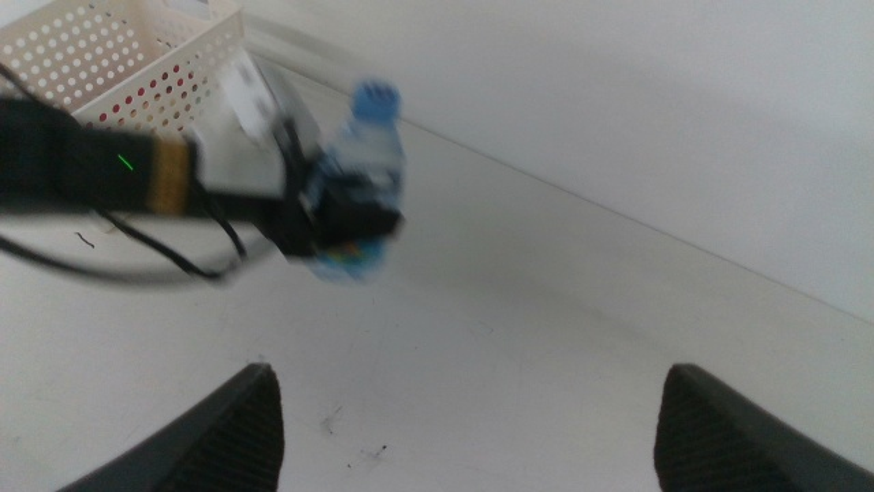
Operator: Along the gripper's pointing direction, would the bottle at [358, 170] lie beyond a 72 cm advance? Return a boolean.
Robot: False
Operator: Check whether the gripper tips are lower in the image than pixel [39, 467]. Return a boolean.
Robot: False.
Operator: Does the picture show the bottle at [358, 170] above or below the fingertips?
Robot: In the picture, the bottle at [358, 170] is above the fingertips.
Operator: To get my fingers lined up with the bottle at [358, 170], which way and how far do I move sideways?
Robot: I'd say 6.0 cm left.
